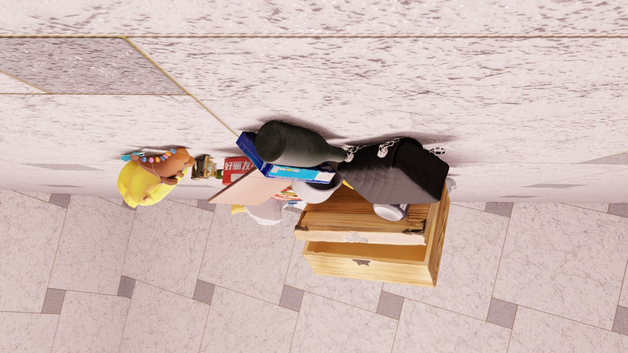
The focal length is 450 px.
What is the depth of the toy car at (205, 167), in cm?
95.3
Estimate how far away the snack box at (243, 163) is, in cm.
101.8
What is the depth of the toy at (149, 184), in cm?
96.6
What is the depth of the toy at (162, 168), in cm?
82.3
